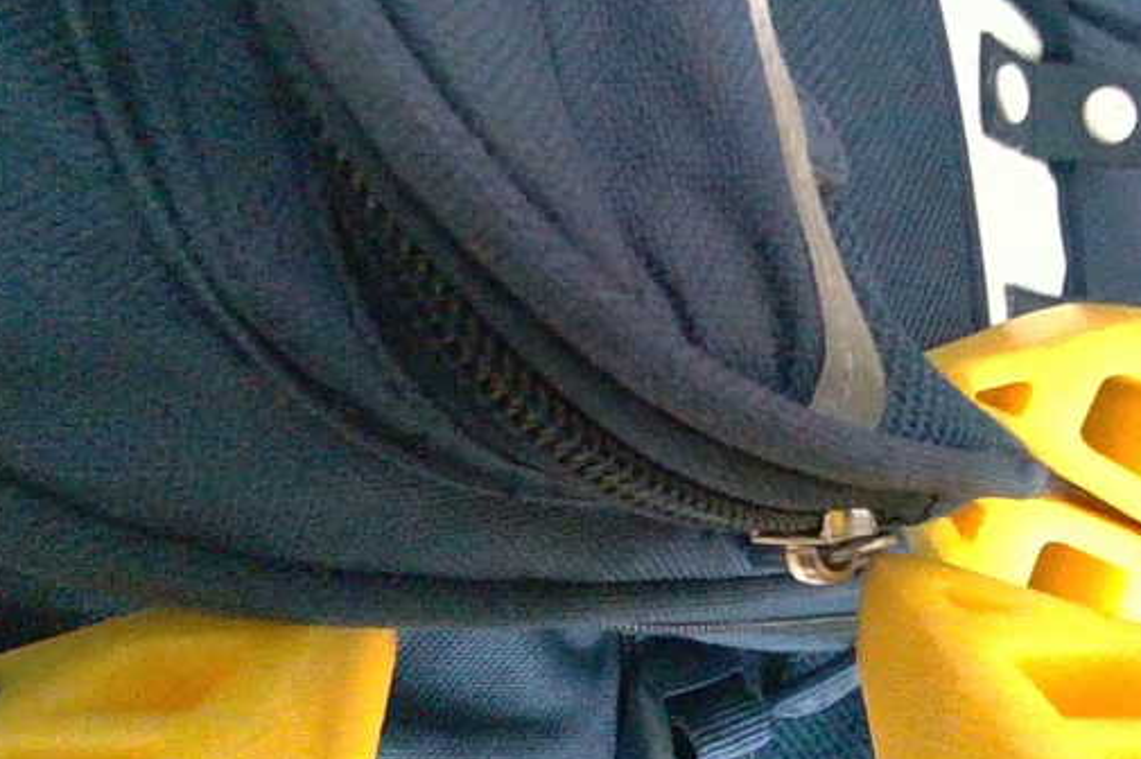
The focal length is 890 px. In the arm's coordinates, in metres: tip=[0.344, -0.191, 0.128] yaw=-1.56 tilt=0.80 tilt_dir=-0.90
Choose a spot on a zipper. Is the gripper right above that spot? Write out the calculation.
Zipper: at (495, 394)
Spot straight below the gripper: (627, 596)
Offset right in the image ~ -0.022 m
Offset up in the image ~ 0.024 m
Image right, in the arm's axes = (cos(yaw), sin(yaw)) = (cos(-1.56), sin(-1.56)) = (0.011, -1.000)
Image up, in the arm's axes = (-sin(yaw), cos(yaw)) = (1.000, 0.011)
Move = offset right * image right + offset up * image up = -0.022 * (0.011, -1.000) + 0.024 * (1.000, 0.011) = (0.024, 0.022) m
Target = tip + move = (0.344, -0.191) + (0.024, 0.022) = (0.368, -0.169) m
Distance to move = sqrt(0.024**2 + 0.022**2) = 0.033 m
Lined up (within 0.02 m)? 0.033 >= 0.02, so no
